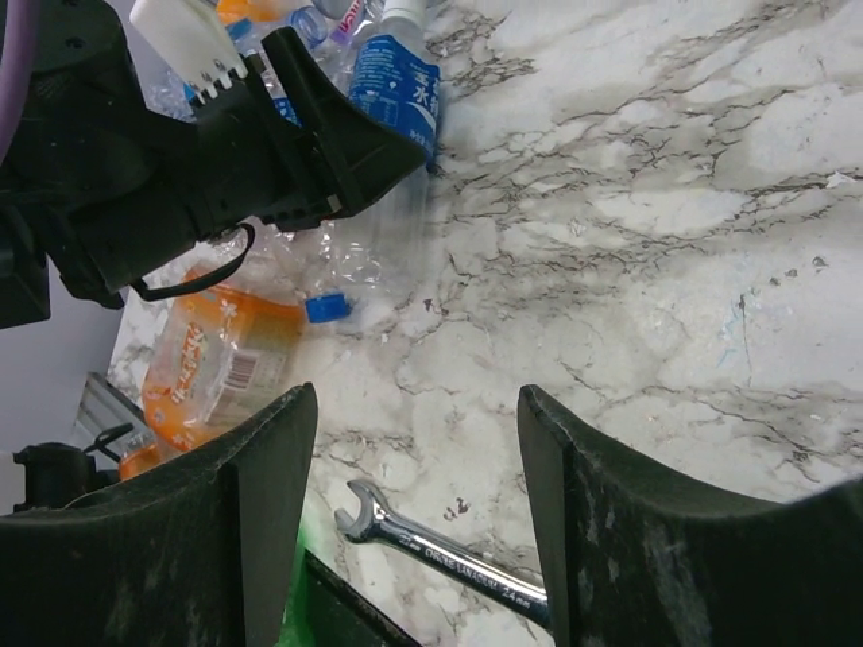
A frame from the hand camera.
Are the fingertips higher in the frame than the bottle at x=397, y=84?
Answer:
No.
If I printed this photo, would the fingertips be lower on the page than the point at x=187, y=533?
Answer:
No.
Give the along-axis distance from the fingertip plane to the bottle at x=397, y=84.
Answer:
Around 267 millimeters forward.
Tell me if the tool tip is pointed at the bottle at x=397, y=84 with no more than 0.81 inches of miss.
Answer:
No
